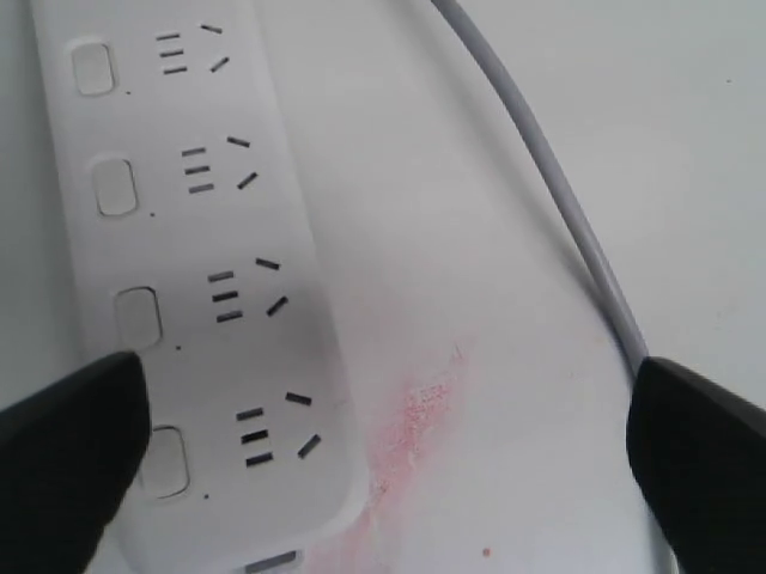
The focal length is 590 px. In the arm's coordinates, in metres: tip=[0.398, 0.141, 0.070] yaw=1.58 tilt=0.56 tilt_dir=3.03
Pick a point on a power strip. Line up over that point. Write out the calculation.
Power strip: at (198, 274)
Going straight down, the gripper lands at: (363, 409)
Gap right in the picture ~ -0.053 m
Gap up in the picture ~ 0.040 m
Picture right, in the arm's axes = (cos(yaw), sin(yaw)) = (cos(1.58), sin(1.58)) = (-0.009, 1.000)
Picture up, in the arm's axes = (-sin(yaw), cos(yaw)) = (-1.000, -0.009)
Move = gap right * picture right + gap up * picture up = -0.053 * (-0.009, 1.000) + 0.040 * (-1.000, -0.009) = (-0.040, -0.053) m
Goal = tip + move = (0.398, 0.141) + (-0.040, -0.053) = (0.358, 0.088) m
Length of the move = sqrt((-0.040)**2 + (-0.053)**2) = 0.066 m
Lined up before the move (within 0.02 m)? 0.066 >= 0.02, so no
